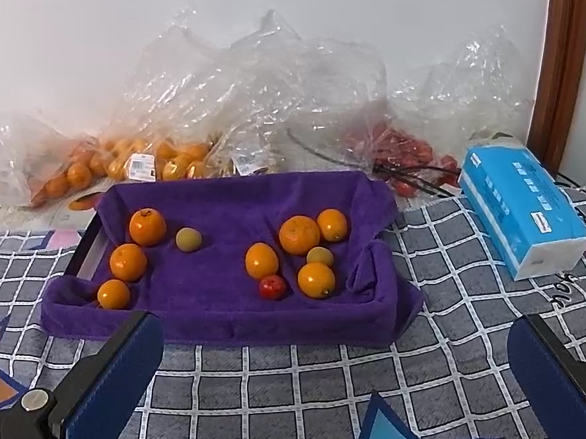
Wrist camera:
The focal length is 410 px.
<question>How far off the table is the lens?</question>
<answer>0.298 meters.</answer>
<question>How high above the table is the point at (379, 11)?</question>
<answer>0.192 meters.</answer>
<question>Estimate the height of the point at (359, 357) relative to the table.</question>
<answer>0.000 meters.</answer>
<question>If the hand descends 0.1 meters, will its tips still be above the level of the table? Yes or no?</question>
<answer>Yes.</answer>
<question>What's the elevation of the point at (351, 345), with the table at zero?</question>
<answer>0.000 meters.</answer>
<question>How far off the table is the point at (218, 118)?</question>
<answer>0.080 meters.</answer>
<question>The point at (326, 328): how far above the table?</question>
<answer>0.020 meters.</answer>
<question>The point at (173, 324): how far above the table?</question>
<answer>0.030 meters.</answer>
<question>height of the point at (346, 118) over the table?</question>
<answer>0.099 meters.</answer>
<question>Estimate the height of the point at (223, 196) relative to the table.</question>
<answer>0.023 meters.</answer>
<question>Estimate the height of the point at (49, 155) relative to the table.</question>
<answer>0.088 meters.</answer>
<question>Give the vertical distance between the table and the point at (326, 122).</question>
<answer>0.094 meters.</answer>
